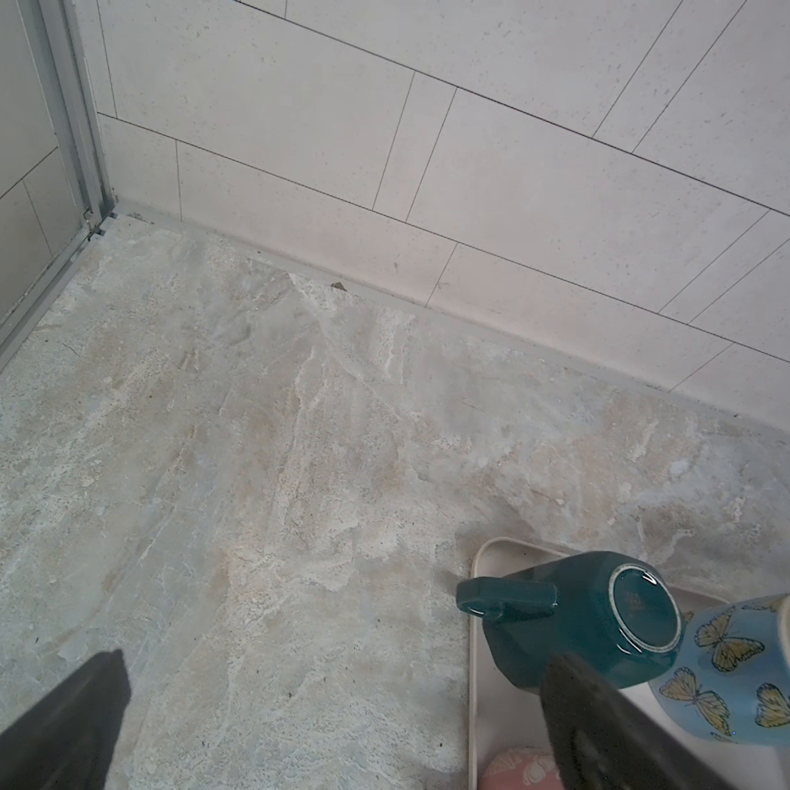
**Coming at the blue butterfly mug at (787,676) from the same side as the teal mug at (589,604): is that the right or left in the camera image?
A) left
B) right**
A)

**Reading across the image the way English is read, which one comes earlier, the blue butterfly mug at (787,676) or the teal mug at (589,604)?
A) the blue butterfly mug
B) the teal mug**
B)

